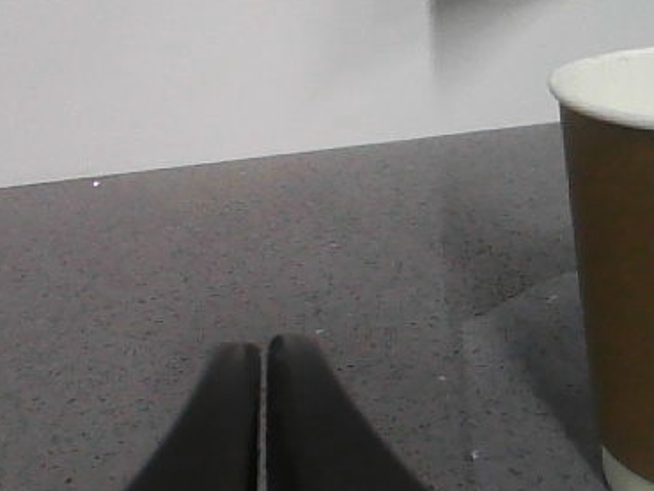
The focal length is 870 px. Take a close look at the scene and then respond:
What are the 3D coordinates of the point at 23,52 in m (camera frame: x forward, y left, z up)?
(0.611, 0.219, 0.139)

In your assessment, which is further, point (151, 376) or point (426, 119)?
point (426, 119)

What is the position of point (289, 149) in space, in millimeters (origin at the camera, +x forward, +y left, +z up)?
(654, 28, 72)

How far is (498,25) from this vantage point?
2.074ft

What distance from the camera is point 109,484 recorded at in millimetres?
302

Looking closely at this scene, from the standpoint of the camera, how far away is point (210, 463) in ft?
0.281

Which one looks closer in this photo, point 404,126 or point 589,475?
point 589,475

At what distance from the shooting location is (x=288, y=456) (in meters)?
0.093

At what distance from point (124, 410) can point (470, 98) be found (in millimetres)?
398

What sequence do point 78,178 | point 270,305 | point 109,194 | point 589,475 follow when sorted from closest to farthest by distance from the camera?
point 589,475 → point 270,305 → point 109,194 → point 78,178

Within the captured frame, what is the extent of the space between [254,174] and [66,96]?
15.5 cm

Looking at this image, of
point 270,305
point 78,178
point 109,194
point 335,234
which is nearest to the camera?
point 270,305

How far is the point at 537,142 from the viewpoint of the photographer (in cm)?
61.1

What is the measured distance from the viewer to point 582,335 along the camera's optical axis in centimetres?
38.1

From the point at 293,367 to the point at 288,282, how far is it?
33.9 cm

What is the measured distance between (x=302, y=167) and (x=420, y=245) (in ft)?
0.515

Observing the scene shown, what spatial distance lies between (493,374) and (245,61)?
1.149ft

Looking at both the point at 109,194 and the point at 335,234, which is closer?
the point at 335,234

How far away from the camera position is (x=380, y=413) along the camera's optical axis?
33.7cm

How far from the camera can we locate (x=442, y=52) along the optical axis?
63.6 centimetres

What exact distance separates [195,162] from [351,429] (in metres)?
0.572

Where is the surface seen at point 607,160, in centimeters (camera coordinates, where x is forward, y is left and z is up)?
(23.6, -7.3, 2.3)

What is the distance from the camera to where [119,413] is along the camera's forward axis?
0.343 metres
